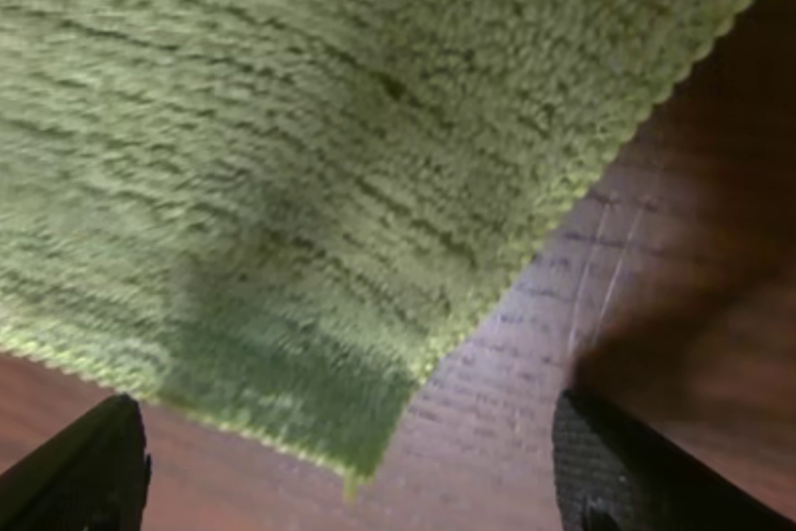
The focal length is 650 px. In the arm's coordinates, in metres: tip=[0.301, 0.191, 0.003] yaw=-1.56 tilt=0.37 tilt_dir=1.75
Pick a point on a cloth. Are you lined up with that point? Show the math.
Cloth: pixel (207, 93)
Spot straight below the gripper: (360, 391)
Error right in the image ≈ -0.020 m
Error up in the image ≈ 0.048 m
Image right, in the arm's axes = (cos(yaw), sin(yaw)) = (cos(-1.56), sin(-1.56)) = (0.011, -1.000)
Image up, in the arm's axes = (-sin(yaw), cos(yaw)) = (1.000, 0.011)
Move = error right × image right + error up × image up = -0.020 × (0.011, -1.000) + 0.048 × (1.000, 0.011) = (0.048, 0.021) m
Target = tip + move = (0.301, 0.191) + (0.048, 0.021) = (0.349, 0.212) m
Length of the move = √(0.048² + 0.021²) = 0.052 m
Lined up (within 0.02 m)? 0.052 ≥ 0.02, so no
